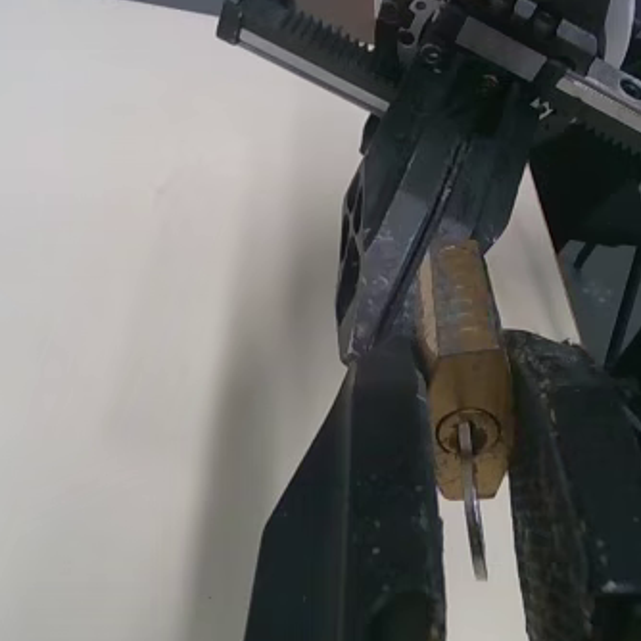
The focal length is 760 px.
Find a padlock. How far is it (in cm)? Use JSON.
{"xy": [463, 365], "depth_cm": 8.3}
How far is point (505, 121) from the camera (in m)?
0.154
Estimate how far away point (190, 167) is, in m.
0.374
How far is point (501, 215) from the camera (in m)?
0.144
